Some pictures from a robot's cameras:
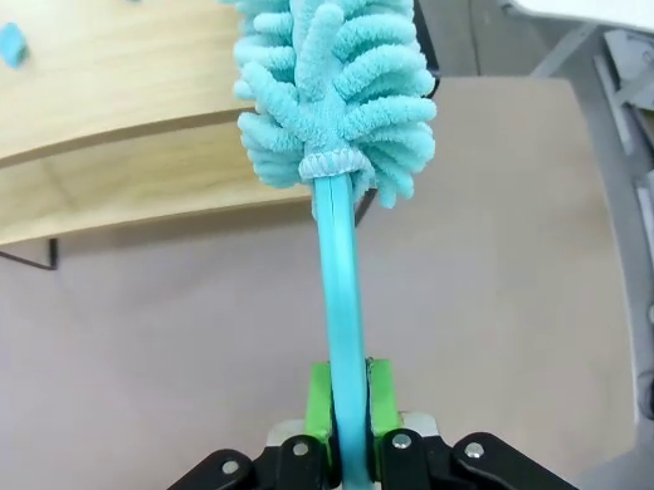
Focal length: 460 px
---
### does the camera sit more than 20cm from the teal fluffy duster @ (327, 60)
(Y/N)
N.

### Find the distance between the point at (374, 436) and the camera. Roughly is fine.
Seen from the camera, the point at (374, 436) lies at a depth of 12cm.

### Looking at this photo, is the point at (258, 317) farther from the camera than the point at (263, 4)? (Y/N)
Y.

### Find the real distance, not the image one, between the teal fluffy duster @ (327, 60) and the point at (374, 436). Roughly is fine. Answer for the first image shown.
The 3D distance between the teal fluffy duster @ (327, 60) and the point at (374, 436) comes to 10cm.

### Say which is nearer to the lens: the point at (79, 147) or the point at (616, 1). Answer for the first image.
Comparing how far the point at (79, 147) and the point at (616, 1) are from the camera, the nearer is the point at (79, 147).

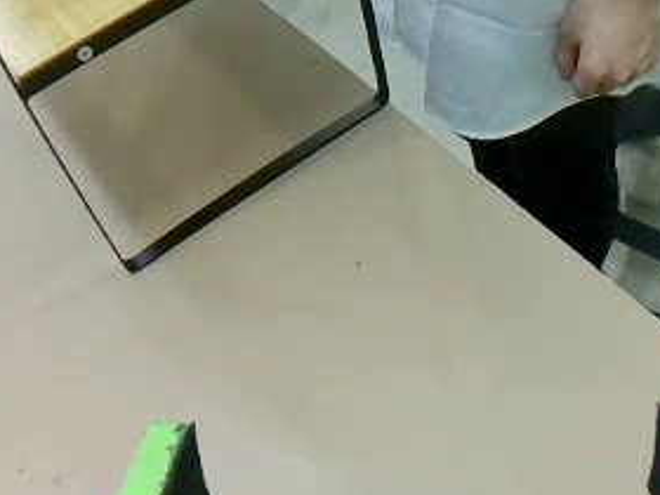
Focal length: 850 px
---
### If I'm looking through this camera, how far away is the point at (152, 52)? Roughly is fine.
The scene depth at the point at (152, 52) is 65cm.

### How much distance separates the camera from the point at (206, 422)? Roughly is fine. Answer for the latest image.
The depth of the point at (206, 422) is 45cm.

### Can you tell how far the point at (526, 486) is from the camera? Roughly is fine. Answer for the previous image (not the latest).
The range from the camera to the point at (526, 486) is 8cm.

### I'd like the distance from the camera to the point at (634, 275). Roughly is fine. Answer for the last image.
The point at (634, 275) is at a depth of 136cm.

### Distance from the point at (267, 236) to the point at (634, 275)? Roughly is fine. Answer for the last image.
The actual distance between the point at (634, 275) and the point at (267, 236) is close to 101cm.

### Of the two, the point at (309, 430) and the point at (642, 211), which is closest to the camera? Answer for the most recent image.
Comparing how far the point at (309, 430) and the point at (642, 211) are from the camera, the nearer is the point at (309, 430).

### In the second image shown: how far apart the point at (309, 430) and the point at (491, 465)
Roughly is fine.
distance from the point at (309, 430) to the point at (491, 465) is roughly 10cm

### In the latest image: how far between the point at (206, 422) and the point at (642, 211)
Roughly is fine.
The vector from the point at (206, 422) to the point at (642, 211) has a length of 109cm.

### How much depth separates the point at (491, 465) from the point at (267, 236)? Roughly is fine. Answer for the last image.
Compared with the point at (491, 465), the point at (267, 236) is farther from the lens by 11cm.

